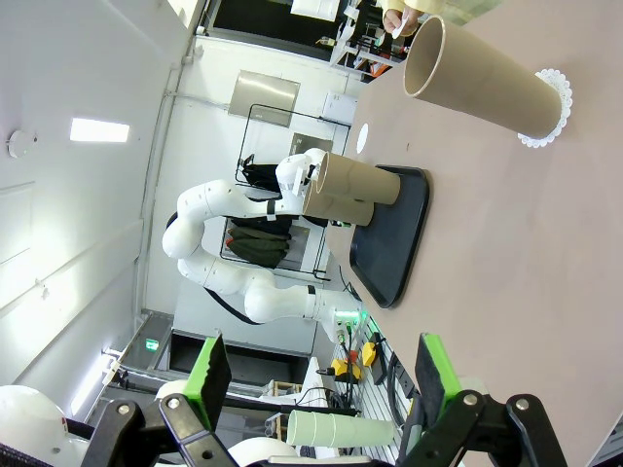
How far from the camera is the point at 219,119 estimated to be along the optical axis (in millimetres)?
4077

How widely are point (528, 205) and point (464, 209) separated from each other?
0.422ft

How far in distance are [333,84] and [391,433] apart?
4201 millimetres

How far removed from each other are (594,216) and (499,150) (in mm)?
181

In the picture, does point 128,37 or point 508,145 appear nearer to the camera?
point 508,145

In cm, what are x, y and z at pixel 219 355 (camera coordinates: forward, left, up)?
(12.4, 3.5, -4.1)

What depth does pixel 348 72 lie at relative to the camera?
4.123 m

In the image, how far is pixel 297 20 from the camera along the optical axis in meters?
3.958

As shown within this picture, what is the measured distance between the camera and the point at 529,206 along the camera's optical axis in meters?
0.330

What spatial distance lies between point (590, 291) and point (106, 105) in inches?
128.63

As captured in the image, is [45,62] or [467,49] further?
[45,62]

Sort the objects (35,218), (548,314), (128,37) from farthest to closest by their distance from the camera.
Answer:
(128,37), (35,218), (548,314)

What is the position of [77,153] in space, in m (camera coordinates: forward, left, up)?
(2.269, 1.860, 0.723)

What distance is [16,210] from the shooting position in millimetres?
1664

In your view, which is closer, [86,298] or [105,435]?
[105,435]

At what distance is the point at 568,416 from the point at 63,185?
9.728 feet

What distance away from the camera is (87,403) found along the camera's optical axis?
281.7 cm

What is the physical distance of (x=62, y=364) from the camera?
8.384 feet

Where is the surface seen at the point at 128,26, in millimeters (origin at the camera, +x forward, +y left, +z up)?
(2325, 1596, 1882)

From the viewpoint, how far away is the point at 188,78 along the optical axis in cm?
389.7

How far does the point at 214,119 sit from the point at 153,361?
3144 mm

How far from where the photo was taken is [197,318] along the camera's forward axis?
4.483m

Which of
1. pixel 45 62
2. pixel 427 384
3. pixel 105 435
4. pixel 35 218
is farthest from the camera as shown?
pixel 35 218
